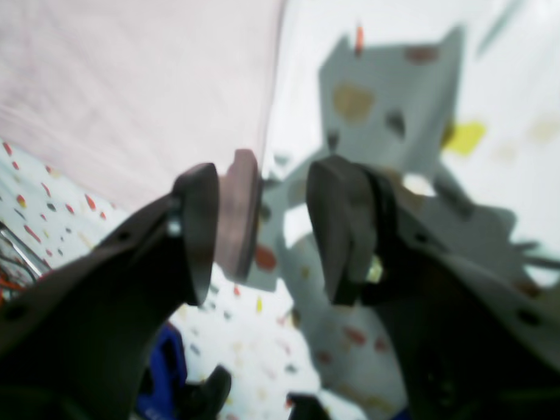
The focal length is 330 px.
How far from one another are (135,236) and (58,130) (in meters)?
0.160

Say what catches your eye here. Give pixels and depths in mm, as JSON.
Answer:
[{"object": "T-shirt", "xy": [95, 79], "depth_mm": 159}]

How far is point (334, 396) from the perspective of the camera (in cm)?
17.6

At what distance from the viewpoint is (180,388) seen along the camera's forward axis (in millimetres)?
248

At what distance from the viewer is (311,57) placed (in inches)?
4.04

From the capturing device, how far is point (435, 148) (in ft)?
0.316

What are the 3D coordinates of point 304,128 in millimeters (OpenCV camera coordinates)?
(9, -28, 115)

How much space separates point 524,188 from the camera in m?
0.090

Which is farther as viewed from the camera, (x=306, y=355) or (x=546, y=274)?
(x=306, y=355)

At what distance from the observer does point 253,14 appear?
0.346 feet

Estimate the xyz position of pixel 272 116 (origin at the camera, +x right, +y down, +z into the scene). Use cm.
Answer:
(-0.3, -3.3, 11.9)

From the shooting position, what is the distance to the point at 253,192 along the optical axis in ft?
0.461

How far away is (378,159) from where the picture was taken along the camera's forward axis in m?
0.107

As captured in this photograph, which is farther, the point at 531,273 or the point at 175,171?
the point at 175,171

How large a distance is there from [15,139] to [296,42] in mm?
230

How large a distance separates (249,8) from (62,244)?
25.6 centimetres

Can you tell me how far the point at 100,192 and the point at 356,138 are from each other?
16.6 cm
